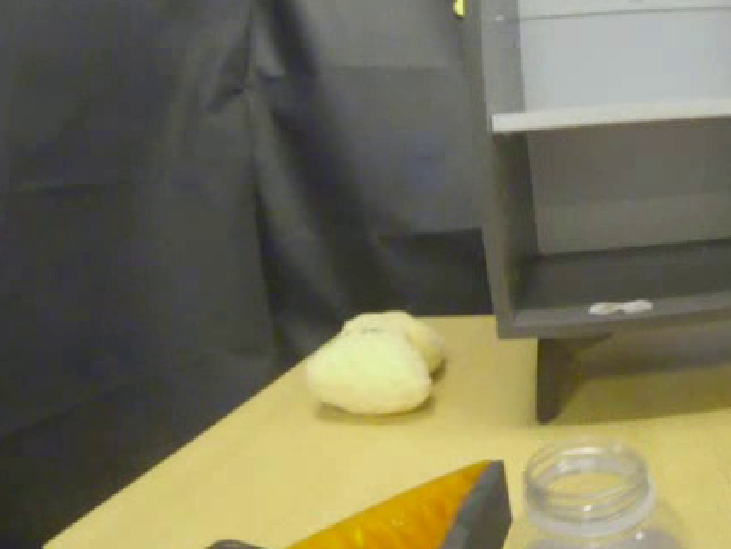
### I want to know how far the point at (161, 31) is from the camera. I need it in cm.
Somewhere near 100.6 centimeters.

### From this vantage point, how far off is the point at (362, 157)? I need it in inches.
Its depth is about 45.6 inches.

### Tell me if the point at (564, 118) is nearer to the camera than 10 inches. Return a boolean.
False

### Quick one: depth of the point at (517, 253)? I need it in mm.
About 552 millimeters from the camera.

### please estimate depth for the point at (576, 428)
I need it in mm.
Roughly 511 millimeters from the viewpoint.

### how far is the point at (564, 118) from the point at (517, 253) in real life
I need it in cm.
approx 18.3 centimeters

